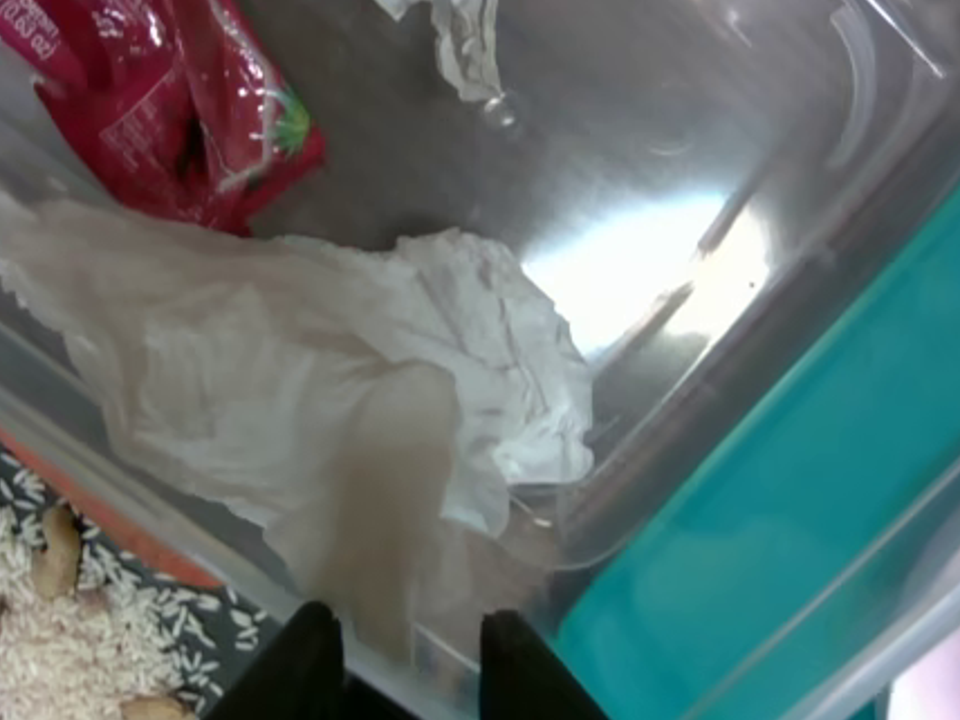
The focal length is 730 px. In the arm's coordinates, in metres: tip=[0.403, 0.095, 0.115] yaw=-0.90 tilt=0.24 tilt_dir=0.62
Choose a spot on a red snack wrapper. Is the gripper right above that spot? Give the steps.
Red snack wrapper: at (173, 106)
Going straight down, the gripper lands at: (404, 411)
Error right in the image ≈ -0.052 m
Error up in the image ≈ 0.078 m
Image right, in the arm's axes = (cos(yaw), sin(yaw)) = (cos(-0.90), sin(-0.90)) = (0.622, -0.783)
Image up, in the arm's axes = (-sin(yaw), cos(yaw)) = (0.783, 0.622)
Move = error right × image right + error up × image up = -0.052 × (0.622, -0.783) + 0.078 × (0.783, 0.622) = (0.029, 0.089) m
Target = tip + move = (0.403, 0.095) + (0.029, 0.089) = (0.432, 0.184) m
Distance to move = √(0.029² + 0.089²) = 0.094 m
Lined up (within 0.02 m)? 0.094 ≥ 0.02, so no
